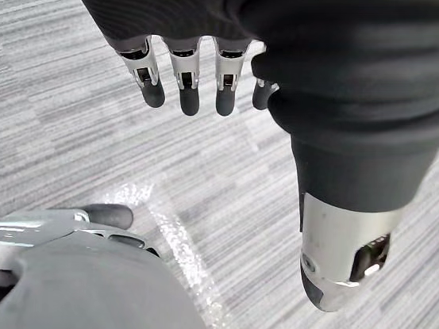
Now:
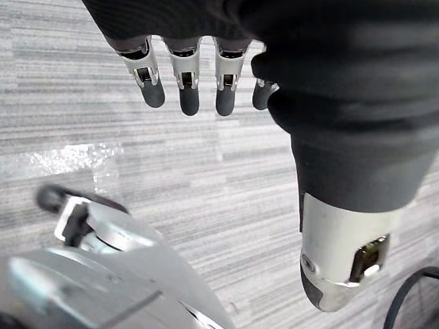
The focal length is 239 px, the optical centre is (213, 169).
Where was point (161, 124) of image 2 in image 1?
[191, 137]
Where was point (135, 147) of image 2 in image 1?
[175, 167]
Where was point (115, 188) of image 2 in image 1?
[170, 211]
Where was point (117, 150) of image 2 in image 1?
[159, 176]
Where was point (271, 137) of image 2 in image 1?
hidden
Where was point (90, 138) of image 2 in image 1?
[133, 173]
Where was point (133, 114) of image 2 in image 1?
[163, 137]
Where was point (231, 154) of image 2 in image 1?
[265, 141]
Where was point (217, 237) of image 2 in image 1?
[277, 225]
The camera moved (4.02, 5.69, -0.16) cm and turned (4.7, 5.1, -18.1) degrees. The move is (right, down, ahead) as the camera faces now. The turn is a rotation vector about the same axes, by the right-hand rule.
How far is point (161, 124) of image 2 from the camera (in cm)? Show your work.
Same point in image 1: (191, 137)
Lens distortion: small
Corrected for the turn = (191, 137) rotated by (-4.7, -5.1, 18.1) degrees = (178, 148)
Shift in y = 148 - 124 = 24 px
Pixels from centre = 148 - 169 = -21 px
Depth = (focal length * move down - pixels from centre * move ahead) / shift = (239 * 5.69 - (-21) * (-0.16)) / 24 = (1359.91 - 3.36) / 24 = 1356.55 / 24 = 56.5 cm
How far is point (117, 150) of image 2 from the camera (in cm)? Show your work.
Same point in image 1: (159, 176)
Lens distortion: small
Corrected for the turn = (159, 176) rotated by (-4.7, -5.1, 18.1) degrees = (134, 175)
Shift in y = 175 - 150 = 25 px
Pixels from centre = 175 - 169 = 6 px
Depth = (focal length * move down - pixels from centre * move ahead) / shift = (239 * 5.69 - 6 * (-0.16)) / 25 = (1359.91 - (-0.96)) / 25 = 1360.87 / 25 = 54.4 cm
